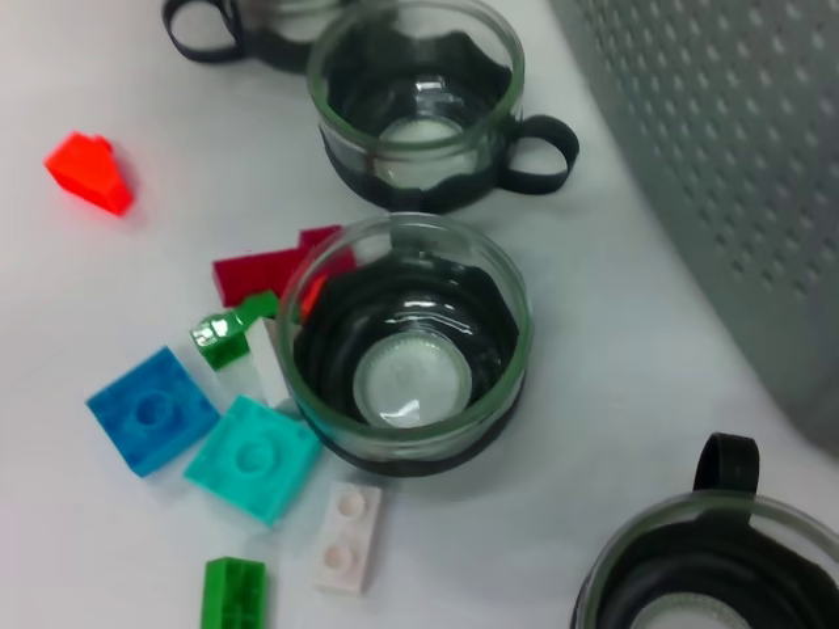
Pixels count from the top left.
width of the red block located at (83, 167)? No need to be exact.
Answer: 21 millimetres.
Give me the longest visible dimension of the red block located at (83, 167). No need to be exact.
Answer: 35 millimetres.
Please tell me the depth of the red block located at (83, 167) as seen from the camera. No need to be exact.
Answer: 308 millimetres.
